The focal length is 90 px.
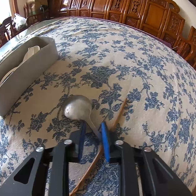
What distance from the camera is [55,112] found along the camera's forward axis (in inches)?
5.28

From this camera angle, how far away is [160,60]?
24.1 centimetres

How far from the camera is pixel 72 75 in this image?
174 millimetres

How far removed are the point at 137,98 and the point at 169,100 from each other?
0.283 ft

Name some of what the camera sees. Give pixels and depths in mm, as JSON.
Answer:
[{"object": "brown chopstick", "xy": [119, 113], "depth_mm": 141}, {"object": "tray", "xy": [19, 78], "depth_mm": 122}, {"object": "metal spoon", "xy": [77, 108], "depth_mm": 121}]

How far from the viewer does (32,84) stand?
158 mm

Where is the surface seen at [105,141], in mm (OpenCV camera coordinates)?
(8, 42, 82)

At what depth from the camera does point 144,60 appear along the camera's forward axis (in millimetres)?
225

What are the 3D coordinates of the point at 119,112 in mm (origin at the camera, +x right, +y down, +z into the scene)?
(33, 23, 141)

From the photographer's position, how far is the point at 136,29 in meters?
0.74

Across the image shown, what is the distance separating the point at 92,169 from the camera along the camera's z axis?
96 mm

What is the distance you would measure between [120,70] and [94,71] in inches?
2.30

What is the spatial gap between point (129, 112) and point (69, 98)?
0.318 ft

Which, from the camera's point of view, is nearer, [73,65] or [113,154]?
[113,154]

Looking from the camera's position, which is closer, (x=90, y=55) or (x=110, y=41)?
(x=90, y=55)

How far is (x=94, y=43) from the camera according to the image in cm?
24.4

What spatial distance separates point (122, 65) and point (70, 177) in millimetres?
236
